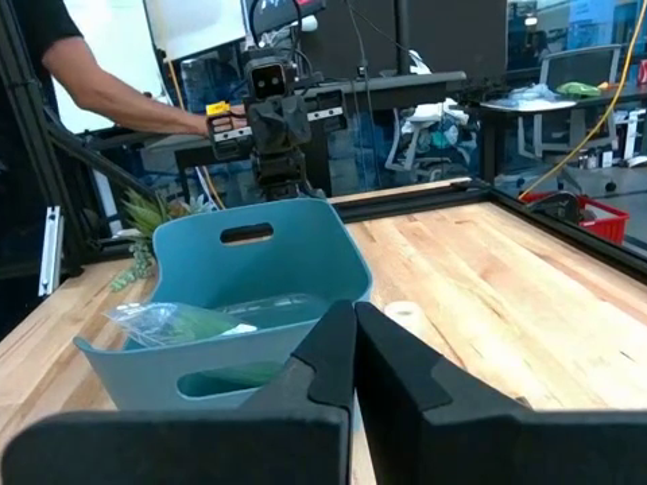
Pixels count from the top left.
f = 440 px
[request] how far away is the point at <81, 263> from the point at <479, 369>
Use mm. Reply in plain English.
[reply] Between the point at <479, 369> and the point at <81, 263>, the distance is 663 mm.
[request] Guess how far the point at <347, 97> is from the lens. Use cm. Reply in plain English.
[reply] The point at <347, 97> has a depth from the camera of 102.9 cm.
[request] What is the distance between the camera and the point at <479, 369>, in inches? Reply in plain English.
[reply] The point at <479, 369> lies at roughly 14.2 in from the camera.
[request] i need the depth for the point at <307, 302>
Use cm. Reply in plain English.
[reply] The point at <307, 302> appears at a camera distance of 47.8 cm.
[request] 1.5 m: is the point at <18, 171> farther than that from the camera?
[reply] No
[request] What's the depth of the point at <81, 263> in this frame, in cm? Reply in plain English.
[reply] The camera is separated from the point at <81, 263> by 73.4 cm.
